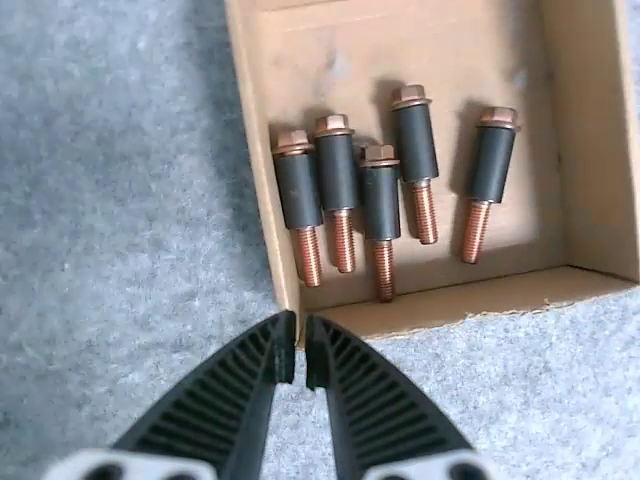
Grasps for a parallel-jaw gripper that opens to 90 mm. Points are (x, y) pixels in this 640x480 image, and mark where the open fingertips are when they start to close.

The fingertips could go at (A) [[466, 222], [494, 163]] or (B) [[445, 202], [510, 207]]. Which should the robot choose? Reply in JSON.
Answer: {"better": "B", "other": "too_narrow"}

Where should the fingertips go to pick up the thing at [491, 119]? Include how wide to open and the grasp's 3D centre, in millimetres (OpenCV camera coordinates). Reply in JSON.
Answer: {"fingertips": [[452, 158], [518, 162]], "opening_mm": 33, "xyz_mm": [76, -39, 222]}

